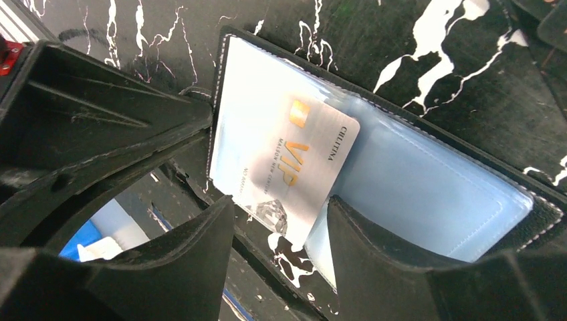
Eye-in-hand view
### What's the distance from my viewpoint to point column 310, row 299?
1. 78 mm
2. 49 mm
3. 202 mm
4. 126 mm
3

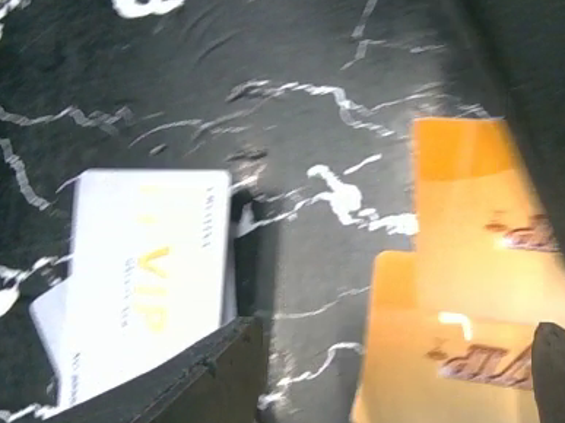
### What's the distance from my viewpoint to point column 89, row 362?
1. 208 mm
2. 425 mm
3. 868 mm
1

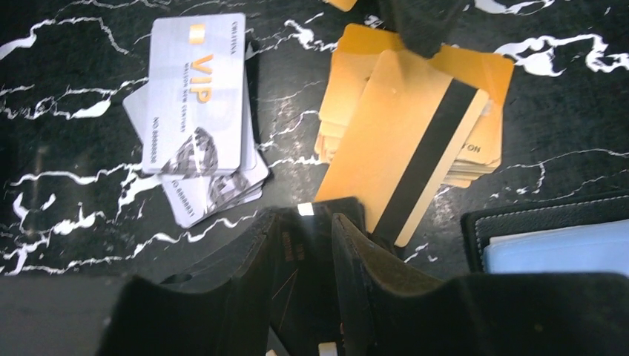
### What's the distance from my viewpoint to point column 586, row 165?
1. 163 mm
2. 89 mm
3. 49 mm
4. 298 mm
1

